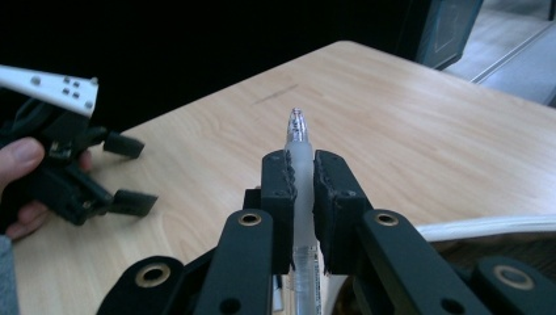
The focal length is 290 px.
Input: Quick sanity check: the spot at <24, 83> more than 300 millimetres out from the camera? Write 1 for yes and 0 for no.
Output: 0
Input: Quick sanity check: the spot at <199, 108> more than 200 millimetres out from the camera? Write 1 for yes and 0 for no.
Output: 1
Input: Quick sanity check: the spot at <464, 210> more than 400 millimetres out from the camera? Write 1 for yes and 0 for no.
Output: 0
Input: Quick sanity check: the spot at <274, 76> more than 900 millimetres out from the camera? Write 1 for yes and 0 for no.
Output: 0
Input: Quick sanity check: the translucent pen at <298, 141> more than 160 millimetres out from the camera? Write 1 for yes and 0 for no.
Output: 0
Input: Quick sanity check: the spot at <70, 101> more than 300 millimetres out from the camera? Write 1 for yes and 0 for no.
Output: 0
